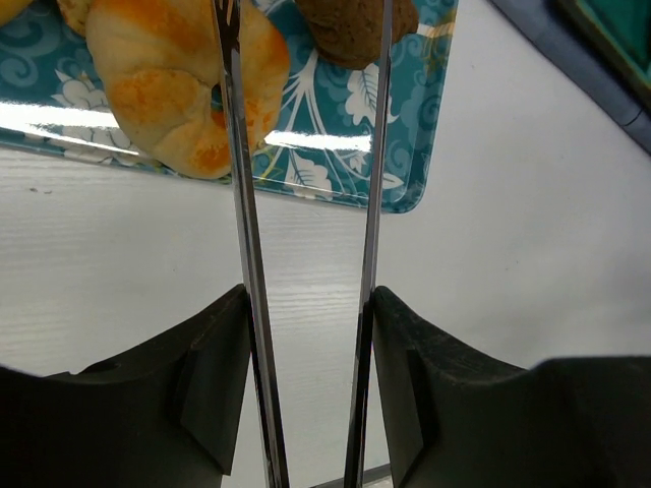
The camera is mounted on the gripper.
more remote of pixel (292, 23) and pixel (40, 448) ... Pixel (292, 23)
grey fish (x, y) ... Not visible
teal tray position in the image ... (399, 153)
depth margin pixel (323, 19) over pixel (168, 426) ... 15.3 cm
